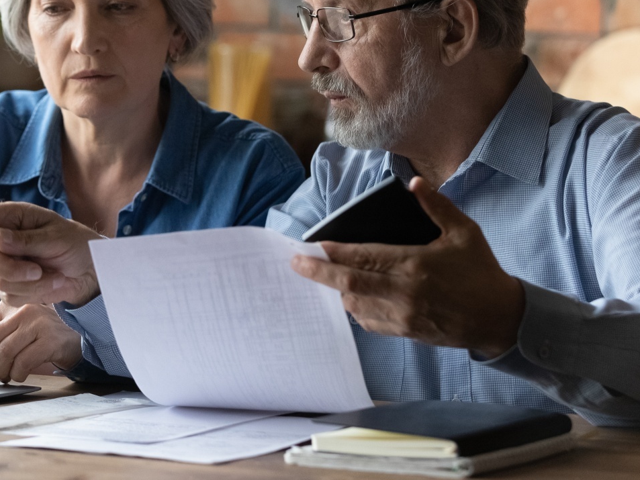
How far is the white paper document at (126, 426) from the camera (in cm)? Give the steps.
Edges: (7, 431), (277, 413)
True size ≈ 23.7 cm
Apparent size = sqrt((277 - 7)^2 + (431 - 413)^2) = 271 px
Focal length ≈ 3230 px
Distance from the camera = focal length * true size / apparent size = 3230 * 23.7 / 271 = 282.5 cm
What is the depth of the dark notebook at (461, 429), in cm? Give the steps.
Edges: (322, 416), (558, 435)
True size ≈ 19.9 cm
Apparent size = sqrt((558 - 322)^2 + (435 - 416)^2) = 237 px
Distance from the camera = focal length * true size / apparent size = 3230 * 19.9 / 237 = 271.2 cm
